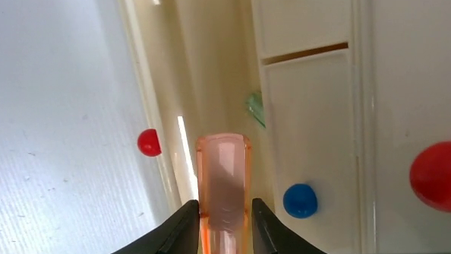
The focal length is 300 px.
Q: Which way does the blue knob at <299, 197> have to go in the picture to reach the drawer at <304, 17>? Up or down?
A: up
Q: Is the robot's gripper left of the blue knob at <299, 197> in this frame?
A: yes
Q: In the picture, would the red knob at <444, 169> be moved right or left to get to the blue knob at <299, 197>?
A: left
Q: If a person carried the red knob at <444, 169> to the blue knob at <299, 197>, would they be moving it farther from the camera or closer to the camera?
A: farther
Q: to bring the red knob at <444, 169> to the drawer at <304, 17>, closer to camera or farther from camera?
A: farther
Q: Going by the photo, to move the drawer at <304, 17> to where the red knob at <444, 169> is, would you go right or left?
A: right
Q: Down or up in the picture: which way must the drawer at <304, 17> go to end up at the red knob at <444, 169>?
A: down
